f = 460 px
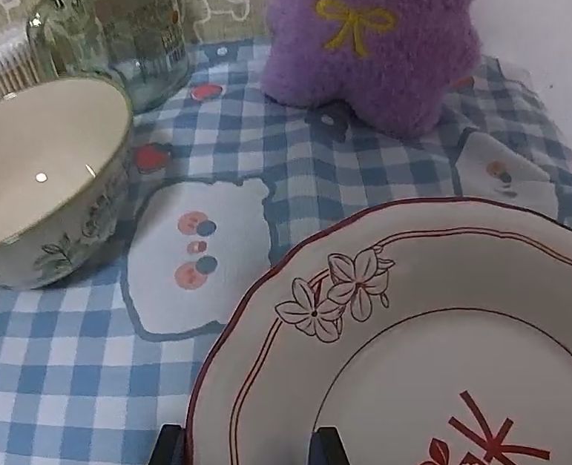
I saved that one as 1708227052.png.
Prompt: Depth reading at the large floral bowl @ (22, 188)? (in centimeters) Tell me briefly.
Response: Close to 22.0 centimeters.

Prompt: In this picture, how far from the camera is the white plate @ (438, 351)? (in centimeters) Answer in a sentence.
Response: The white plate @ (438, 351) sits about 14.6 centimeters away.

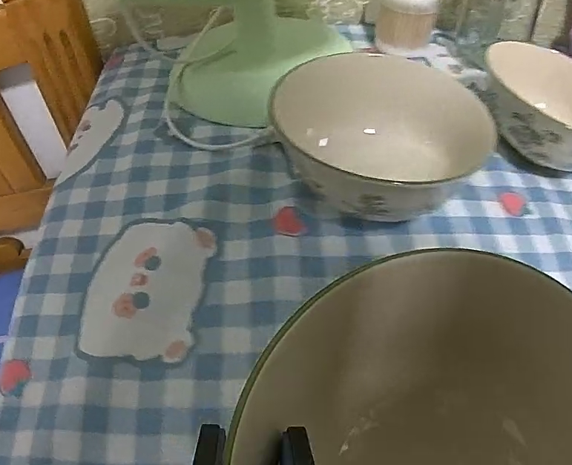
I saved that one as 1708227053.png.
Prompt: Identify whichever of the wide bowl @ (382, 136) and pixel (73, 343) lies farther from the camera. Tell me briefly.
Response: the wide bowl @ (382, 136)

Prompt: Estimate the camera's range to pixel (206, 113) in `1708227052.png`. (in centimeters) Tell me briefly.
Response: Around 30.1 centimeters.

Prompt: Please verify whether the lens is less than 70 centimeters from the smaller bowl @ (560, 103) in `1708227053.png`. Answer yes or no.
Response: yes

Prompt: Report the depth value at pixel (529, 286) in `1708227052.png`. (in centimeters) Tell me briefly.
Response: Looks like 14.9 centimeters.

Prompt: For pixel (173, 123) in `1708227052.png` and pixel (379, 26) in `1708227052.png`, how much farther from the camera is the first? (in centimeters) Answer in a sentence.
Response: Pixel (173, 123) in `1708227052.png` sits 5.8 centimeters further back.

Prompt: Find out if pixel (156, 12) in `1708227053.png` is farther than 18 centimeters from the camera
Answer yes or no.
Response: yes

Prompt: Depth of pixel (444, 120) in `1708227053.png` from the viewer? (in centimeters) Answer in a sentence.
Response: Its depth is about 27.3 centimeters.

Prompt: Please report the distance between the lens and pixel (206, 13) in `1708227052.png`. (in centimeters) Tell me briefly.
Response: Around 34.2 centimeters.

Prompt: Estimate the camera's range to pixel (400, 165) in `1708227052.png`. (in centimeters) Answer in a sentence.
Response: It's roughly 26.0 centimeters from the lens.

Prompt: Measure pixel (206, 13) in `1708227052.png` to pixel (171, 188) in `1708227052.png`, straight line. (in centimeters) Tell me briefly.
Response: Around 18.0 centimeters, point to point.

